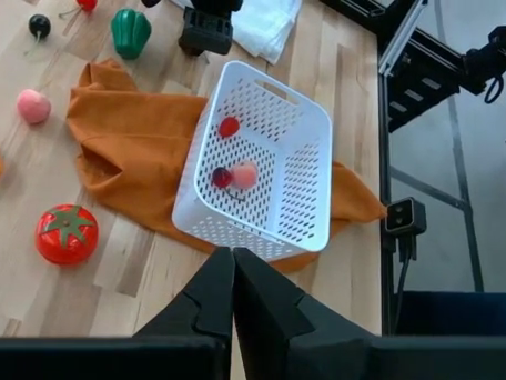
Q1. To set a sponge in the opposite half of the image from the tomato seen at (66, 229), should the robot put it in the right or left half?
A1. right

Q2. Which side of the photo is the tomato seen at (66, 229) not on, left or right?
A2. right

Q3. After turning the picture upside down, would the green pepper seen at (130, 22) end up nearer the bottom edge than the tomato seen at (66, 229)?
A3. yes

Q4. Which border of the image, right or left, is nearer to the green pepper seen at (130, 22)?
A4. left

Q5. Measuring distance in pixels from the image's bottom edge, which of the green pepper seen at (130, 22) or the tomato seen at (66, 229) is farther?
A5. the green pepper

